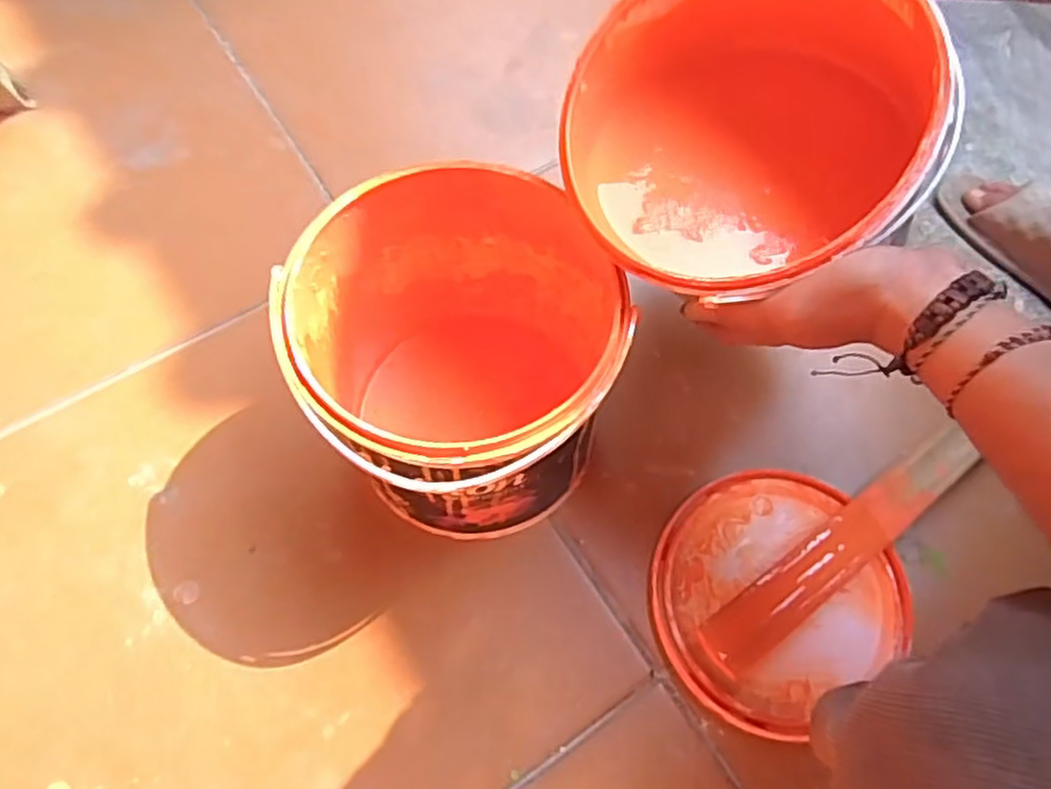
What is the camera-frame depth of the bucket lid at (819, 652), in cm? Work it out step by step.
Edge pixels: (701, 488), (869, 679)
True size across the line of sight ≈ 17.3 cm
Apparent size = √((869 − 701)² + (679 − 488)²) = 254 px
Focal length ≈ 720 px
Distance = focal length × true size ÷ apparent size = 720 × 17.3 ÷ 254 = 49.0 cm
